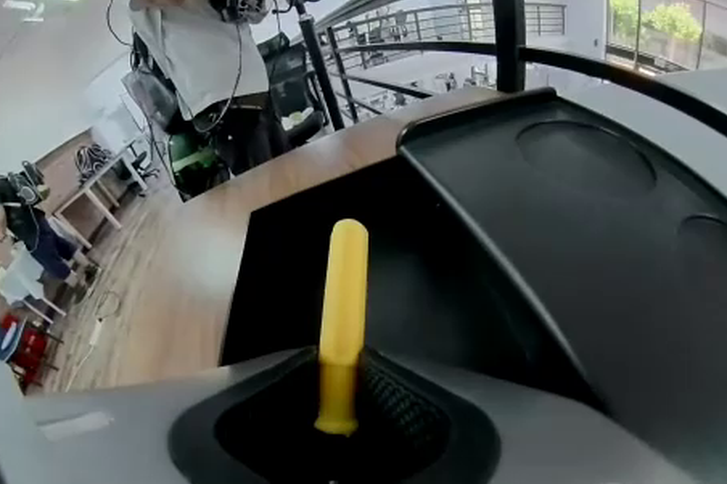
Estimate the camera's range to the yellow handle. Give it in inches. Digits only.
4
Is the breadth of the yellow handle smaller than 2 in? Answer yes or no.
Yes
